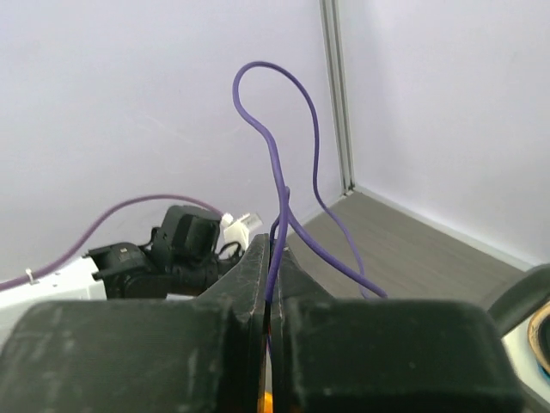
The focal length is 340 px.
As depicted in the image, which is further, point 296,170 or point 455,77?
point 296,170

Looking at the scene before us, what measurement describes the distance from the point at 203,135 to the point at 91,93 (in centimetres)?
22.0

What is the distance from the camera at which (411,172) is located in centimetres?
81.3

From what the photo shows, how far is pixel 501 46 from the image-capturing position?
52.8 cm

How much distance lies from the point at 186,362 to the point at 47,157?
2.182 ft

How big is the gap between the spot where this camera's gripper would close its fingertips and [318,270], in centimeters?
63.5

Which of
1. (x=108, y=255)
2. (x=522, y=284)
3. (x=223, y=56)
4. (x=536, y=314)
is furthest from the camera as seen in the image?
(x=223, y=56)

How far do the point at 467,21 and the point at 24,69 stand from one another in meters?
0.71

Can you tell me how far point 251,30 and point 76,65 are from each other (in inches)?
13.11

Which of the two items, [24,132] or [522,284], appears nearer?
[24,132]

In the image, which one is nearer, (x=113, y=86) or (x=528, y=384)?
(x=528, y=384)

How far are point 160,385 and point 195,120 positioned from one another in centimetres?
70.5

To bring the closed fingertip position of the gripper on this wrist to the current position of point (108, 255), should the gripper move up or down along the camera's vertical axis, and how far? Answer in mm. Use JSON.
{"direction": "down", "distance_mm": 40}

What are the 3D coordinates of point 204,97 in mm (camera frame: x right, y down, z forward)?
(-145, -220, 683)

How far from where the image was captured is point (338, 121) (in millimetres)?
902

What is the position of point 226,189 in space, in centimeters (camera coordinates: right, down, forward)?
(-11.8, -3.9, 79.8)

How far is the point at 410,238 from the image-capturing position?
30.73 inches

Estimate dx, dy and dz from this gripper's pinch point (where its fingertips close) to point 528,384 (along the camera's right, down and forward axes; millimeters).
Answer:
(359, 234, 323)

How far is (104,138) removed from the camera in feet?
1.99

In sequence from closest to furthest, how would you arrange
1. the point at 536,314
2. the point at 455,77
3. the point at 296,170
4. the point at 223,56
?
the point at 536,314 < the point at 455,77 < the point at 223,56 < the point at 296,170

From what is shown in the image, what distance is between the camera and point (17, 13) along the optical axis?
477 mm

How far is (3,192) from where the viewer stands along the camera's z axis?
549 mm

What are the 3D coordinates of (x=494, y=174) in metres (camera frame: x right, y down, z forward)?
(0.418, -0.061, 0.639)

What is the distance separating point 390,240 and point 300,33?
515 mm

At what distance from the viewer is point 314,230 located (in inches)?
34.41

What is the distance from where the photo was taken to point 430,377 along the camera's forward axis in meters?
0.03

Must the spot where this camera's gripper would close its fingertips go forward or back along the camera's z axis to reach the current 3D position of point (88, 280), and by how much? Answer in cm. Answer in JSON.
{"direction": "forward", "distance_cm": 20.7}
